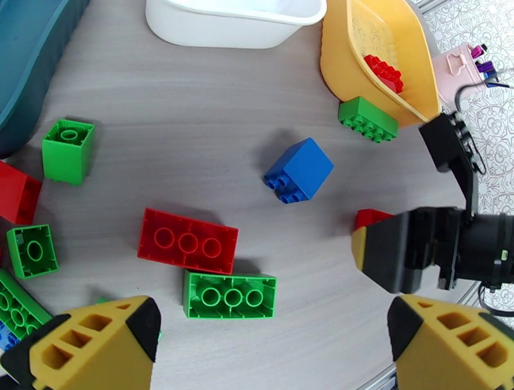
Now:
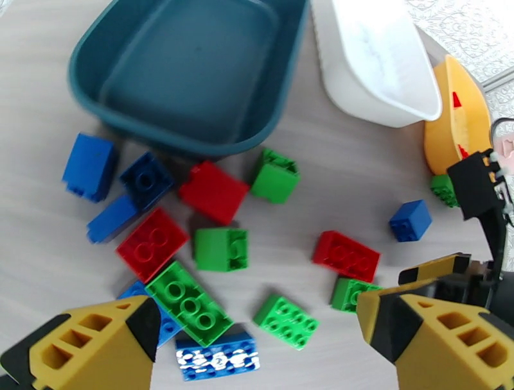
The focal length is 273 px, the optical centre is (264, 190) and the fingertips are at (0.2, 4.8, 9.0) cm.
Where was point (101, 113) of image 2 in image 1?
out of view
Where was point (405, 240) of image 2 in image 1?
[291, 201]
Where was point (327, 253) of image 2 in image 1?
[141, 241]
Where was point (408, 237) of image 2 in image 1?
[294, 196]
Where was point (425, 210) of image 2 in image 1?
[318, 153]
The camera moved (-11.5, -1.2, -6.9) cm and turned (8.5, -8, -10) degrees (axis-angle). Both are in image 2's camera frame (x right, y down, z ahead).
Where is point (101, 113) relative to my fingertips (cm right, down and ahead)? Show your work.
Same point in image 1: out of view, so can't triangulate
Estimated depth: about 13.9 cm
Right of the camera: about -10.1 cm
Down from the camera: about -4.7 cm
From the fingertips = (right, down, depth) - fingertips = (-10.1, -4.7, 13.9) - (0.2, 4.8, 9.0) = (-10.3, -9.5, 4.9) cm
Is that point where the fingertips would close? no
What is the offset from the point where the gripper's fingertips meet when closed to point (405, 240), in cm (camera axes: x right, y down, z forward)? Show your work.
Same point in image 1: (291, 201)
Lens distortion: too large to triangulate
Estimated depth: about 27.8 cm
Right of the camera: about 16.3 cm
Down from the camera: about 5.8 cm
From the fingertips = (right, down, depth) - fingertips = (16.3, 5.8, 27.8) - (0.2, 4.8, 9.0) = (16.1, 1.0, 18.8) cm
Is that point where the fingertips would close? no
